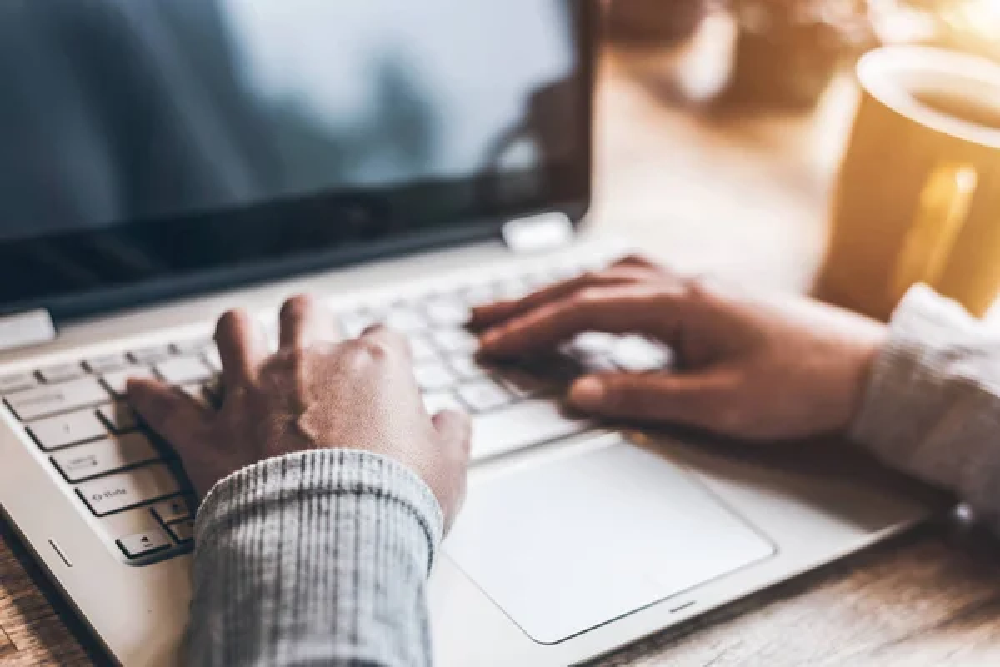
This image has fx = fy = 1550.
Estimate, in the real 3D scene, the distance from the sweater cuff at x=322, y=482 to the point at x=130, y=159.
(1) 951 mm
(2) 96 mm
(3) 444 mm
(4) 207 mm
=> (4)
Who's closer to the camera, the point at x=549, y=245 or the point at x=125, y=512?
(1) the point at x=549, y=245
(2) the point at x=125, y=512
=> (2)
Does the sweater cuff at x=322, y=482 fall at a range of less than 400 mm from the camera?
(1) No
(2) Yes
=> (1)
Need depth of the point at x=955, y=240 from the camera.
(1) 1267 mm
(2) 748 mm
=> (2)
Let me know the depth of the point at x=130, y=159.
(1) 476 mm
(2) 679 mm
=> (2)
